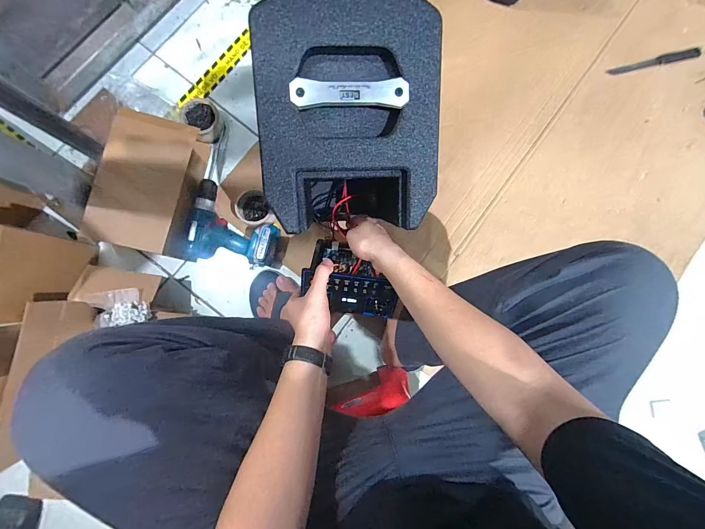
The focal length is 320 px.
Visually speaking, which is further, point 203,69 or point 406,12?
point 203,69

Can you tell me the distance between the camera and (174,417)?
1.017 feet

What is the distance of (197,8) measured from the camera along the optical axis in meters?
0.821

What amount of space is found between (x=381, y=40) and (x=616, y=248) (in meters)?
0.393

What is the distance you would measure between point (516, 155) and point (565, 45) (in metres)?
0.365

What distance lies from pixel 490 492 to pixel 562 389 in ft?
0.451

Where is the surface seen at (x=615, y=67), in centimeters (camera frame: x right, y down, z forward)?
(72.6, -54.3, 86.6)

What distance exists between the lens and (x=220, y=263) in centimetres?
79.3

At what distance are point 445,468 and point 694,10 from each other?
56.53 inches

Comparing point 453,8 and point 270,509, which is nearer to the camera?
point 270,509

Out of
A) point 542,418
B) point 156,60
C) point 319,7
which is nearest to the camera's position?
point 542,418

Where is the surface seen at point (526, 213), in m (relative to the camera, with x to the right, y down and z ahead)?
(0.462, -0.137, 0.840)

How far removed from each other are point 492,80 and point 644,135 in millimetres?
430

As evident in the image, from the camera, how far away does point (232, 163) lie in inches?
31.87

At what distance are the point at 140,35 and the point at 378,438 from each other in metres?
1.009

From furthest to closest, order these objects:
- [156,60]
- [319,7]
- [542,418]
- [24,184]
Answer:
[156,60] > [24,184] > [319,7] > [542,418]

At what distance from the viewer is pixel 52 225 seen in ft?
2.385

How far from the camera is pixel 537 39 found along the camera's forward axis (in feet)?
2.873

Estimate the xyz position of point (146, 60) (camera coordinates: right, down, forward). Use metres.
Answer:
(-0.514, -0.510, 0.799)

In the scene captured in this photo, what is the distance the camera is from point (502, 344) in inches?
12.95

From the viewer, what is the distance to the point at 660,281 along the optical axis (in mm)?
356

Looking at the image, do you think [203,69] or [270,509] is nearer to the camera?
[270,509]

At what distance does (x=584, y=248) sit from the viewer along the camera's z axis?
41.5cm
